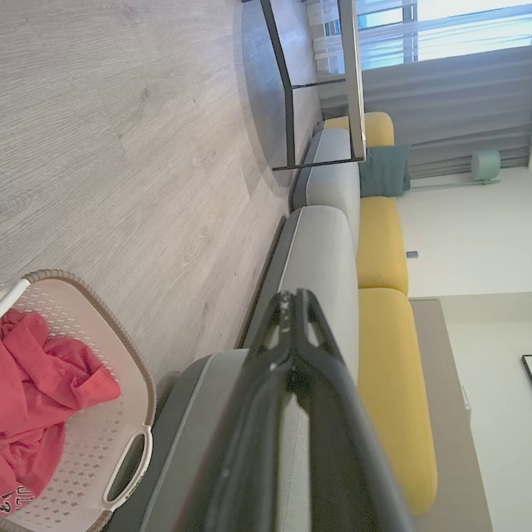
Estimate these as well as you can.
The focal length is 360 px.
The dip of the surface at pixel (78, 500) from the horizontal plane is 81°.
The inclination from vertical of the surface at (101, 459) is 9°.
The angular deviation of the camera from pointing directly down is 72°.
